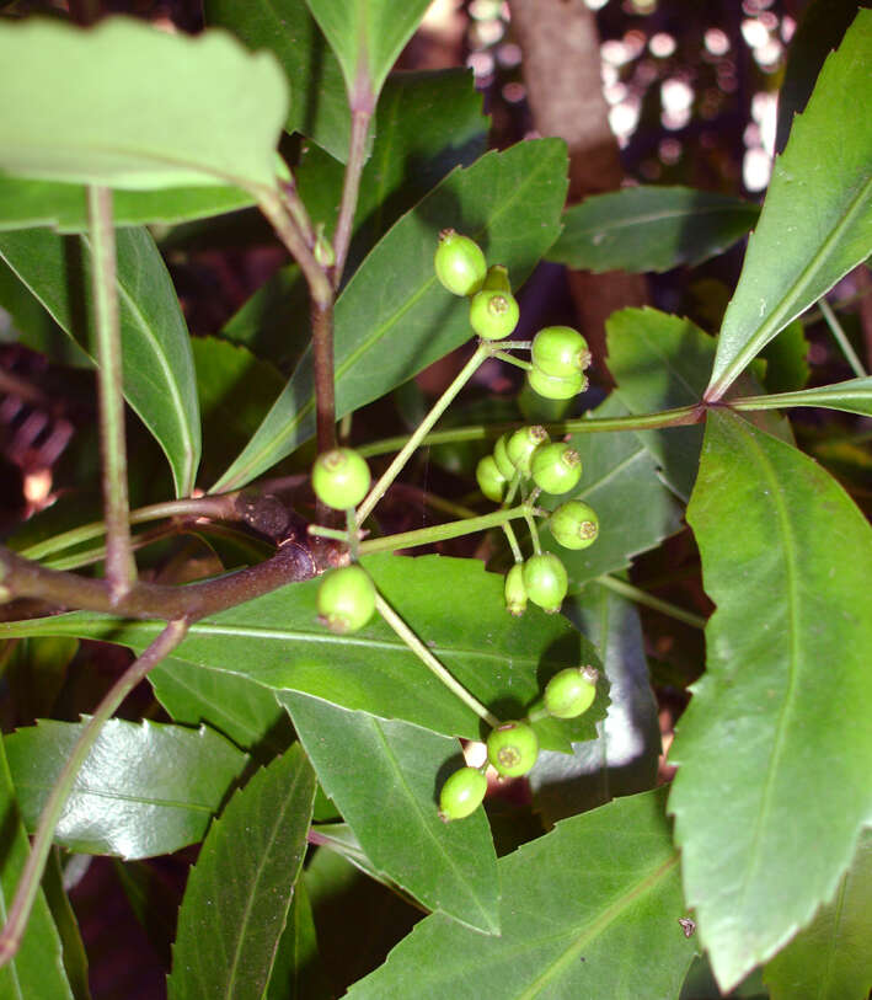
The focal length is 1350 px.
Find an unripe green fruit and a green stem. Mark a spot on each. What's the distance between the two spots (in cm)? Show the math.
Unripe green fruit: at (346, 599), depth ~ 13.7 cm
Green stem: at (110, 395), depth ~ 12.8 cm
Gap across the image ~ 3.0 cm
Depth gap = 13.7 - 12.8 = 0.9 cm
Distance = sqrt(gap across the image**2 + depth gap**2) = sqrt(3.0**2 + 0.9**2) = 3.1 cm
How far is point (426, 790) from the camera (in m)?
0.170
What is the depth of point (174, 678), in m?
0.191
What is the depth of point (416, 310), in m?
0.188
